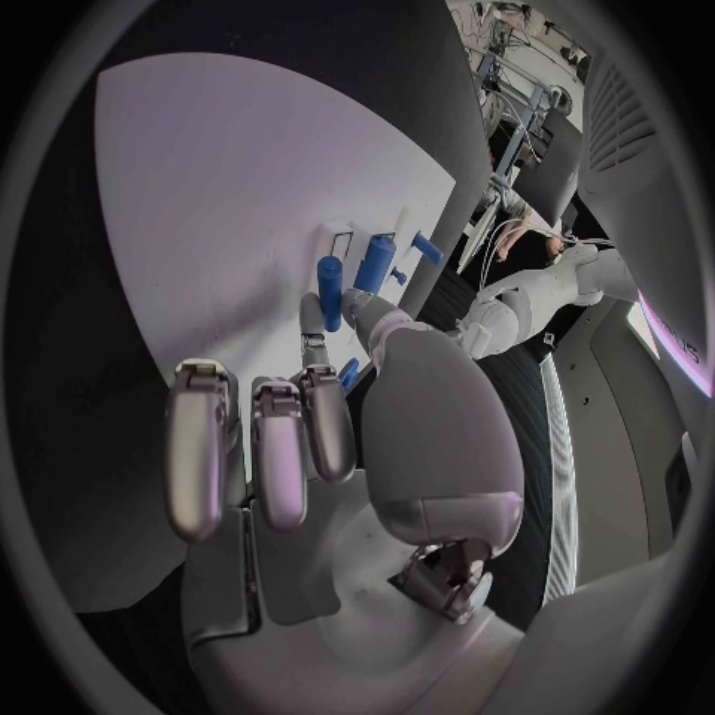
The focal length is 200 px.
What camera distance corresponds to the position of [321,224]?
12.2cm

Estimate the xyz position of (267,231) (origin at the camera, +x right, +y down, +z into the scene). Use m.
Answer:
(-0.045, -0.053, 0.095)

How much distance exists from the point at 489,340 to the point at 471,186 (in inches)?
11.57

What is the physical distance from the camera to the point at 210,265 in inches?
3.10

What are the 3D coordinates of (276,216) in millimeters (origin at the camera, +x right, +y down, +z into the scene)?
(-40, -60, 94)

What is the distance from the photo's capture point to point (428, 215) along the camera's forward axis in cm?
25.2

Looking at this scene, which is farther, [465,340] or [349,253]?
[465,340]

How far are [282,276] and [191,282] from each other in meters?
0.06

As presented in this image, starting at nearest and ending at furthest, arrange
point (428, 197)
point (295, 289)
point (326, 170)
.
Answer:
point (326, 170) < point (295, 289) < point (428, 197)

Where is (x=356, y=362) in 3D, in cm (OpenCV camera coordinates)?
(0.9, 1.0, 37.7)

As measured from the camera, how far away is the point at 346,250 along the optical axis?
0.463 feet

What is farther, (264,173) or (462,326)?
(462,326)

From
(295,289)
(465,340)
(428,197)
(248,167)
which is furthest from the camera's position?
(465,340)

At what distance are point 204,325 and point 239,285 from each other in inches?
1.03

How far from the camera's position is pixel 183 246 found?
63 mm

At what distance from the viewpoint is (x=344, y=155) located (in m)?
0.10

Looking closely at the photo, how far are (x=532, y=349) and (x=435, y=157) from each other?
10.531ft

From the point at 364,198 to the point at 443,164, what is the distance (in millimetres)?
162

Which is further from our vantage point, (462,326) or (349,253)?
(462,326)

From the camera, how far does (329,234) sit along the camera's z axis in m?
0.12

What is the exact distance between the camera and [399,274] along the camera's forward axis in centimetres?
25.0

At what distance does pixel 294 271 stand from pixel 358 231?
0.05 metres

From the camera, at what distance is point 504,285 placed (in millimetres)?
334
